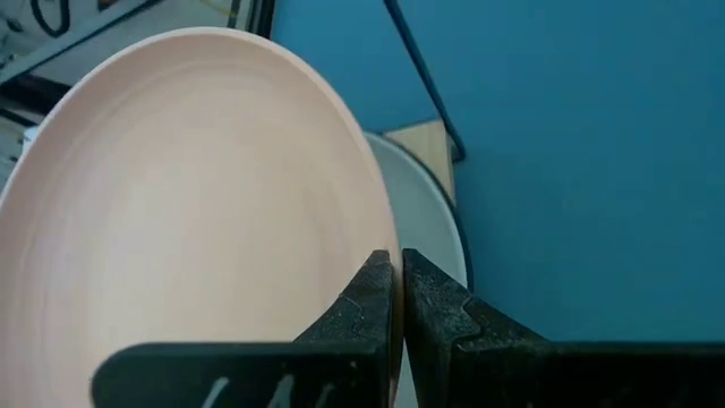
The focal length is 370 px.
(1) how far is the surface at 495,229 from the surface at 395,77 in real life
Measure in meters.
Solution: ~0.153 m
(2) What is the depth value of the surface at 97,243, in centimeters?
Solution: The surface at 97,243 sits about 16.7 cm away.
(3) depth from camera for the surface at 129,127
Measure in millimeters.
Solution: Roughly 159 mm from the viewpoint.
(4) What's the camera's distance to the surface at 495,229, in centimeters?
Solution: 22.2 cm from the camera.
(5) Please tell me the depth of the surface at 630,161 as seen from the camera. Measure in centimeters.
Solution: I'd estimate 20.3 cm.
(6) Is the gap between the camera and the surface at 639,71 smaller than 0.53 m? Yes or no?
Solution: yes
